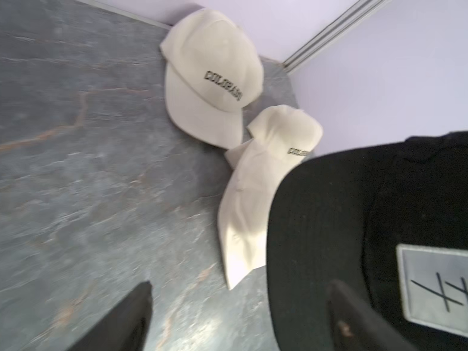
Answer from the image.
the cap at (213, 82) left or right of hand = left
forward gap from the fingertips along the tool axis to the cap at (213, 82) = 33.2 cm
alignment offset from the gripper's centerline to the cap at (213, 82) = left: 3.8 cm; up: 6.7 cm
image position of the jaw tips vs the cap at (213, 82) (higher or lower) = lower
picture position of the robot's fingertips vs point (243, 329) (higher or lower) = higher
